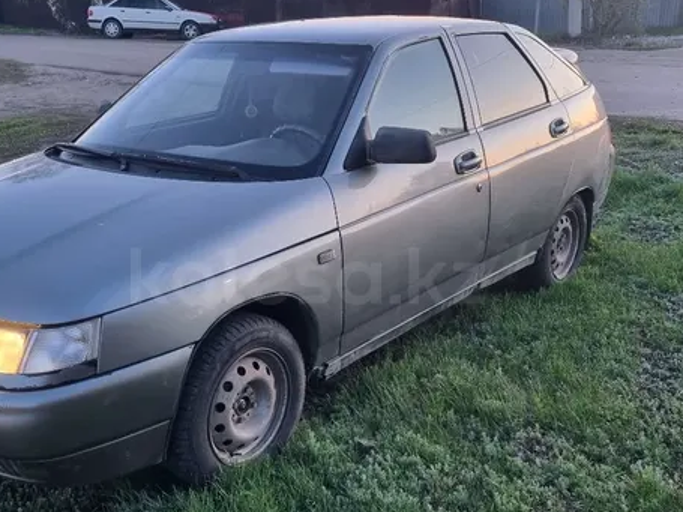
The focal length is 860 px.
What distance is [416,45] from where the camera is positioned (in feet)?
13.9

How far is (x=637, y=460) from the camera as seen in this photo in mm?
3333

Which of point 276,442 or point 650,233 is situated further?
point 650,233

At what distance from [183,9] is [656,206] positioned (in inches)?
1042

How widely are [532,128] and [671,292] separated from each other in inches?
53.2

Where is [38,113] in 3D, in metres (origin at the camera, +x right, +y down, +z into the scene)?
(-4.67, -2.19, 13.05)

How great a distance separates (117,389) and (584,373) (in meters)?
2.28

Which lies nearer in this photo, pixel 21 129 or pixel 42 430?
pixel 42 430

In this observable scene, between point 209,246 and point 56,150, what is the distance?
1.49m

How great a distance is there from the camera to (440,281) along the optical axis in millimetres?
4164

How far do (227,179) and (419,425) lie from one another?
130 cm

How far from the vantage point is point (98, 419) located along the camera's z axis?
8.83ft

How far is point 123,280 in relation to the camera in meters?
2.79

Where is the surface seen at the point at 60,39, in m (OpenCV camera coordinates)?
(-10.19, -7.84, 30.89)

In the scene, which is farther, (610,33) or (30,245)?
(610,33)

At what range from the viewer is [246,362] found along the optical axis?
322cm

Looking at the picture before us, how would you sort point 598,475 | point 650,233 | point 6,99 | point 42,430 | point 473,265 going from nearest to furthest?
1. point 42,430
2. point 598,475
3. point 473,265
4. point 650,233
5. point 6,99

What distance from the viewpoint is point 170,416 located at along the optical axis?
290 centimetres

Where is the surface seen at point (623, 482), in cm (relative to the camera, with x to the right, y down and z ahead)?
(103, 83, 313)

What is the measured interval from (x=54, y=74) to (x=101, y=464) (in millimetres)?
17722

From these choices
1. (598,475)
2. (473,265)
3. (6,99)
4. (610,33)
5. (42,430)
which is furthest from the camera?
(610,33)

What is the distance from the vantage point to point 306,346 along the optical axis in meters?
3.54

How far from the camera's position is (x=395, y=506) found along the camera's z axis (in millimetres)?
2972
